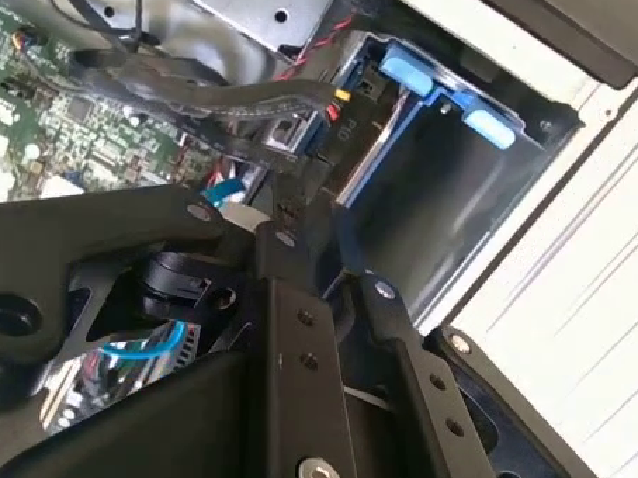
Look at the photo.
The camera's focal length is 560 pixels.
Q: how far away is the spot at 346,326 from the camera in this shot
(A) 5.5 cm
(B) 11.6 cm
A: (B)
Q: camera to the spot at 293,27 distance pls
(A) 21.9 cm
(B) 12.1 cm
(C) 39.8 cm
(D) 72.2 cm
A: (A)
Q: distance the spot at 411,222 and the spot at 293,27
(A) 20.5 cm
(B) 10.1 cm
(C) 5.0 cm
(D) 2.5 cm
A: (B)
Q: Looking at this photo, what's the depth of the spot at 404,51?
(A) 50.9 cm
(B) 29.6 cm
(C) 17.2 cm
(D) 10.0 cm
A: (C)
Q: Which one is farther, camera-wise: the spot at 297,280 or the spot at 411,222?
(A) the spot at 411,222
(B) the spot at 297,280
A: (A)
Q: The spot at 500,61 — depth?
(A) 8.9 cm
(B) 15.7 cm
A: (B)
Q: What depth would a depth sensor at the camera report for the spot at 35,370?
(A) 3.3 cm
(B) 6.4 cm
A: (B)
